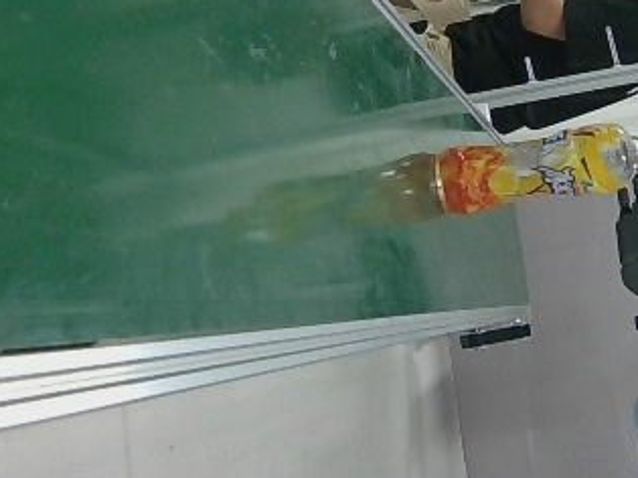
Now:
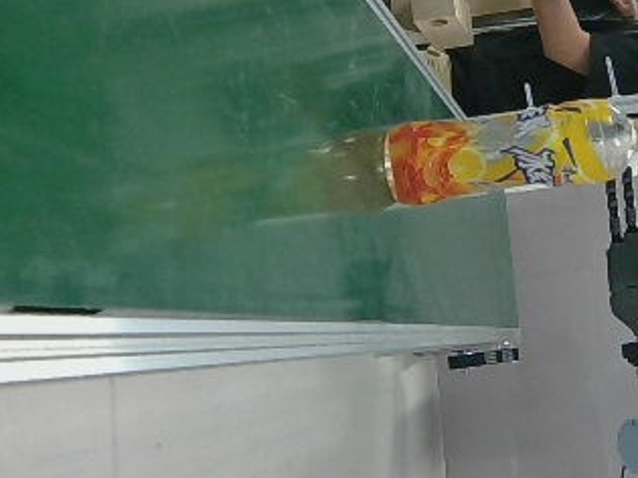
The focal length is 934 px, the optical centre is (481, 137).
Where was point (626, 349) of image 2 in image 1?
out of view
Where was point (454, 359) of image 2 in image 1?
[467, 338]
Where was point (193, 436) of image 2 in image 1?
[207, 435]
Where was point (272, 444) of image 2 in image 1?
[288, 436]
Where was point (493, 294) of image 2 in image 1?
[502, 274]
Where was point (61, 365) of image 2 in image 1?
[59, 403]
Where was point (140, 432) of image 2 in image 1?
[154, 435]
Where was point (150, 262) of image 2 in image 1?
[148, 283]
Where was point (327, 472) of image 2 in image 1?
[344, 460]
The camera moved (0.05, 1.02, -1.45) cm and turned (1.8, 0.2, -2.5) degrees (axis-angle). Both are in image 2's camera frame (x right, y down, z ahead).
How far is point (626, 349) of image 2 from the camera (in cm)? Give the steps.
In image 1: out of view, so can't triangulate
Depth by eye ~ 138.8 cm
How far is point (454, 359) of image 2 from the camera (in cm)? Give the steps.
In image 1: (467, 338)
Lens distortion: small
With the camera's turn undone = (467, 338) rotated by (-1.8, -0.2, 2.5) degrees = (454, 368)
Parallax in y = 368 - 359 = 9 px, too small to triangulate
Depth by eye ~ 146.6 cm
